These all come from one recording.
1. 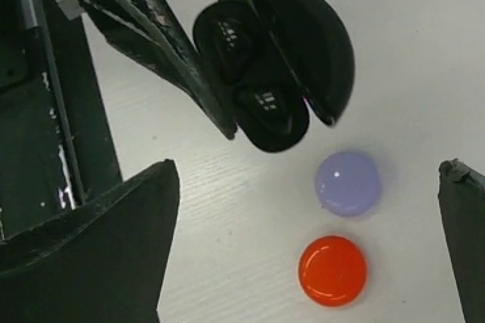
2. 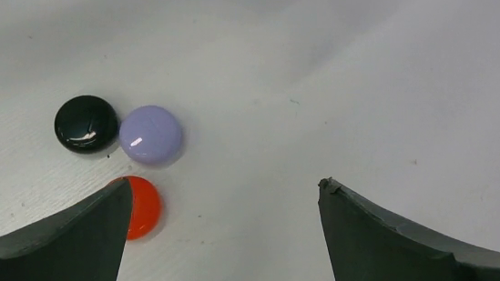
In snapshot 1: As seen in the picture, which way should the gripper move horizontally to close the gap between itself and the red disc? right
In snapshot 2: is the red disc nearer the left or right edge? left
